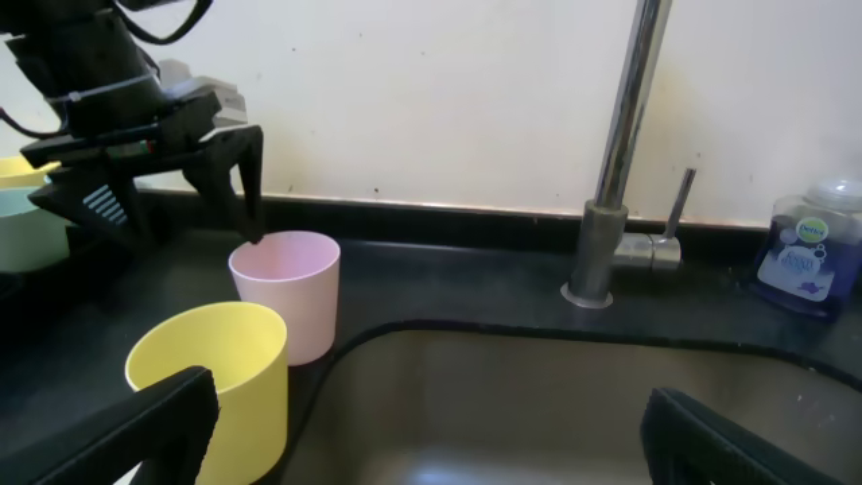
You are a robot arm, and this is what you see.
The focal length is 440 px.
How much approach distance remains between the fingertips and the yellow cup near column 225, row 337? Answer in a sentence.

Depth-wise, along the approach, the yellow cup near column 225, row 337 lies in front of the fingers by 0.129 m.

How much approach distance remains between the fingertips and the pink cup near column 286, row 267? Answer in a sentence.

Depth-wise, along the approach, the pink cup near column 286, row 267 lies in front of the fingers by 0.216 m.

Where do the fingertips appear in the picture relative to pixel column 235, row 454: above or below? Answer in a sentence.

In the picture, the fingertips are above pixel column 235, row 454.

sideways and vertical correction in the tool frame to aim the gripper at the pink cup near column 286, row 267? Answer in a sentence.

To line the gripper up with the pink cup near column 286, row 267 in its own frame, it should move 0.114 m left and 0.101 m down.

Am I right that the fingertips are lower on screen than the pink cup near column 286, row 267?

Yes.

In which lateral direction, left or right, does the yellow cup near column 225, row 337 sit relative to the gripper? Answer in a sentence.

Relative to my fingers, the yellow cup near column 225, row 337 is on my left.

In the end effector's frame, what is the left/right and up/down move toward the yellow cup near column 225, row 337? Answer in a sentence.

The alignment correction needed for the yellow cup near column 225, row 337 in the gripper's frame is 0.124 m left and 0.097 m down.

